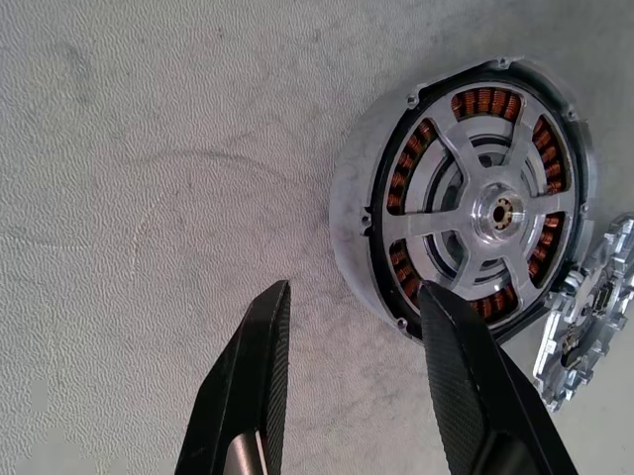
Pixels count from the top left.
Looking at this photo, what's the depth of the motor housing at (349,212)? Reply in plain English. The scene depth at the motor housing at (349,212) is 0.124 m.
i need the depth for the point at (603,328)
Reply in plain English. In this image, the depth of the point at (603,328) is roughly 0.169 m.
How much is the distance from the motor housing at (349,212) to the point at (42,317)? Reply in plain English. The motor housing at (349,212) and the point at (42,317) are 0.096 m apart.
Which is closer to where the photo was taken from, the point at (19,365) or the point at (512,396)? Reply in plain English. In the comparison between the point at (19,365) and the point at (512,396), the closer to the camera is the point at (512,396).
Distance of the point at (489,316) from the lens? Reply in plain English. The z-distance from the camera to the point at (489,316) is 0.133 m.
